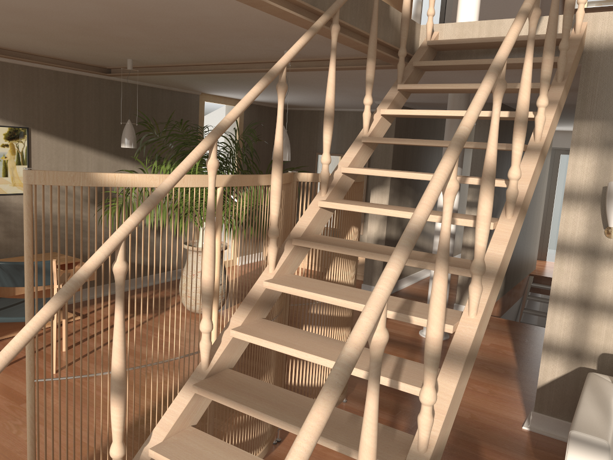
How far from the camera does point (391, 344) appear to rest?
16.6 ft

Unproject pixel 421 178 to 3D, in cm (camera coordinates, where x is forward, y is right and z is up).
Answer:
(257, 56, 25)

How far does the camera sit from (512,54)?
347 cm

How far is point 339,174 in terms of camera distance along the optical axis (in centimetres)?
284

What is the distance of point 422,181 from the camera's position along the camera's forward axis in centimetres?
736

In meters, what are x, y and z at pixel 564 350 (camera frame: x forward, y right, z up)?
(3.47, 1.68, -0.79)

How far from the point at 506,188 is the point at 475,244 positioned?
4.87 m

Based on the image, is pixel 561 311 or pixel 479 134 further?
pixel 479 134

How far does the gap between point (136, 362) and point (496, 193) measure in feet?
13.9

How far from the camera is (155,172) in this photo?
5.35 metres

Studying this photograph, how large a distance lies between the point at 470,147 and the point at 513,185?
0.47 metres

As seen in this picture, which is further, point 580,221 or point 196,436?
point 580,221

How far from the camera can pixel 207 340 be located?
2.12 meters

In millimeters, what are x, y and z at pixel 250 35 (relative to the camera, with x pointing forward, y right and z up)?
(3443, -363, 1260)

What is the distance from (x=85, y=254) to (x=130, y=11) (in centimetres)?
340

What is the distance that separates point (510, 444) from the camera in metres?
3.40

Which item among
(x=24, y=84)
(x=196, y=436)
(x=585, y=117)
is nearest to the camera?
(x=196, y=436)

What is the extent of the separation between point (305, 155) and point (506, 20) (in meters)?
5.06

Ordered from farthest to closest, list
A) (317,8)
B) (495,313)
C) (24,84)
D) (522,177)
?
(495,313) → (24,84) → (317,8) → (522,177)

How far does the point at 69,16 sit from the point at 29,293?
2072 millimetres

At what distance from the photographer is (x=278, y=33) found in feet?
10.9

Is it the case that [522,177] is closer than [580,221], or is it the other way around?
[522,177]

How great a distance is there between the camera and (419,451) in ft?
5.43
